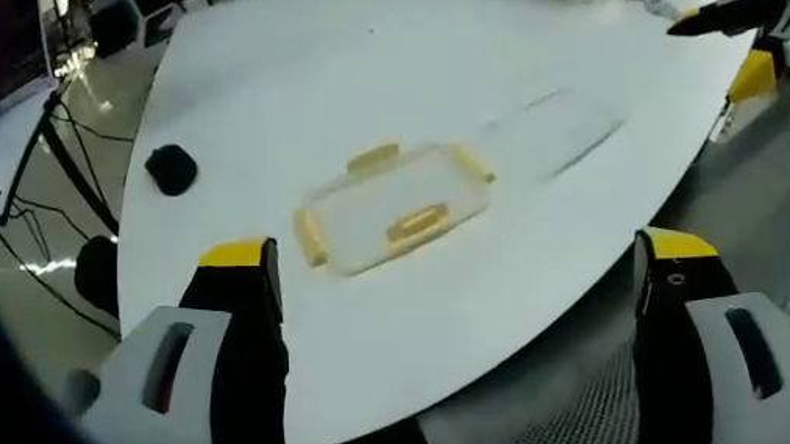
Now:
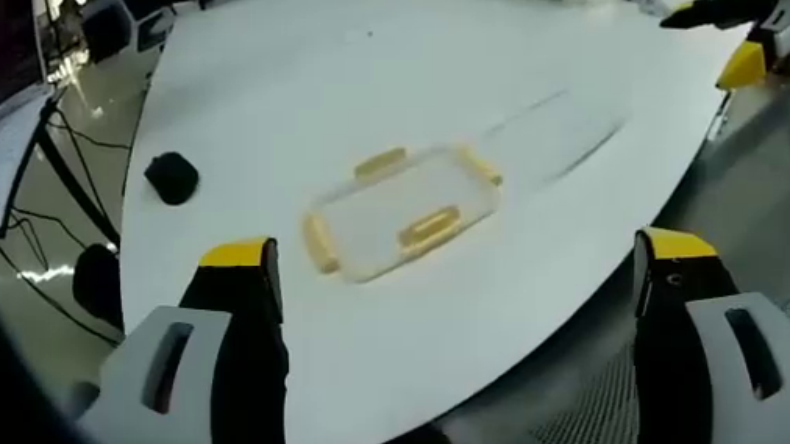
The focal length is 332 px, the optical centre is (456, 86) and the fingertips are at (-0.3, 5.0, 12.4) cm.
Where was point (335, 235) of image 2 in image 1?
[325, 229]
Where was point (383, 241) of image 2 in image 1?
[371, 236]
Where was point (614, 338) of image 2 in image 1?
[611, 336]
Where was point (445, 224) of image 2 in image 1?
[434, 220]
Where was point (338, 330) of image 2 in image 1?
[326, 323]
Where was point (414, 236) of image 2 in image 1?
[402, 232]
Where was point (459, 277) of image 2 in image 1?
[447, 274]
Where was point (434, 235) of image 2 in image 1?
[423, 231]
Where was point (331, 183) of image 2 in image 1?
[325, 177]
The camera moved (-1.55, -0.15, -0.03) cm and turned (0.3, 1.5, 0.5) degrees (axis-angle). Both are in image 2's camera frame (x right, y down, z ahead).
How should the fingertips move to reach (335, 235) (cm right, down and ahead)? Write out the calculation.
Match in image 1: (325, 229)
Lens distortion: significant, but it mostly cancels in the depth
Corrected for the turn = (325, 229) rotated by (-0.3, -1.5, -0.5) degrees = (316, 234)
Shift in x = 316 - 335 = -19 px
Pixels from centre = 316 - 456 = -140 px
Depth = (focal length * move right - pixels from centre * move ahead) / shift = (332 * (-1.55) - (-140) * (-0.03)) / (-19) = (-514.6 - 4.2) / (-19) = -518.8 / (-19) = 27.3 cm
Right of the camera ~ -11.3 cm
Down from the camera ~ 13.9 cm
From the fingertips = (right, down, depth) - fingertips = (-11.3, 13.9, 27.3) - (-0.3, 5.0, 12.4) = (-11.0, 8.9, 14.9) cm
Between the fingers? no
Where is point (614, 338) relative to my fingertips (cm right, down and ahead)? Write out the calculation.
Match in image 1: (611, 336)
Lens distortion: too large to triangulate
Depth ~ 18.5 cm
Right of the camera ~ 12.6 cm
Down from the camera ~ 20.1 cm
From the fingertips = (right, down, depth) - fingertips = (12.6, 20.1, 18.5) - (-0.3, 5.0, 12.4) = (12.9, 15.1, 6.1) cm
Between the fingers? no
